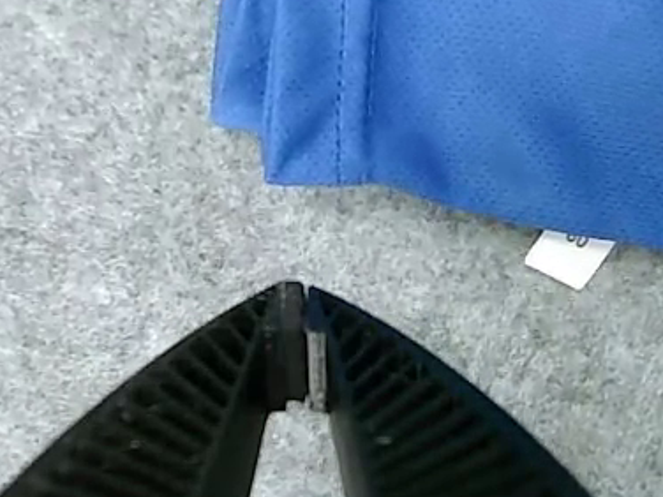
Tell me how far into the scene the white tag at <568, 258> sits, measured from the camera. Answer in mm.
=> 160 mm
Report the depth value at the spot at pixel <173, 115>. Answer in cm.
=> 16 cm
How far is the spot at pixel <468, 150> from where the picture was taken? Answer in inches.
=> 6 in
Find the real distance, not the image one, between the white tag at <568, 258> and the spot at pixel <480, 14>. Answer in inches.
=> 2 in
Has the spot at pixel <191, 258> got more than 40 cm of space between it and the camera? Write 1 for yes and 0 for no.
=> 0
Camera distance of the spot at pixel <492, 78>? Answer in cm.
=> 14 cm
